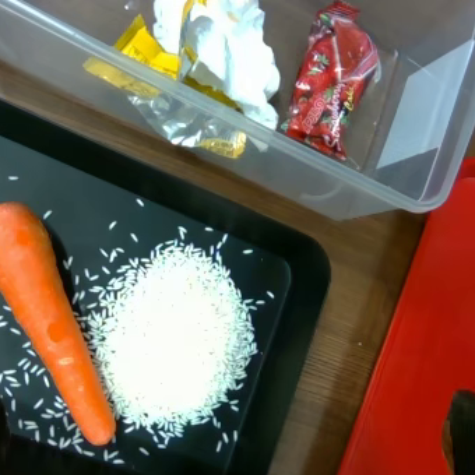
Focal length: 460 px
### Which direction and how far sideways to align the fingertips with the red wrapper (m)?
Seen from the wrist camera, the red wrapper is offset from the fingertips by 0.08m right.

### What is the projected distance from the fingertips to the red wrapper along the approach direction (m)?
The red wrapper lies ahead of the gripper tips, along the gripper axis, by 0.28m.

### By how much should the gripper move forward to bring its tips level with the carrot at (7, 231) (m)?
Along the tool axis, the carrot sits beyond the tool tip by 0.15m.

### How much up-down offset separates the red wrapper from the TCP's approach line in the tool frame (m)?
In the wrist camera image, the vertical offset of the red wrapper from the gripper's pointing line is 0.05m up.

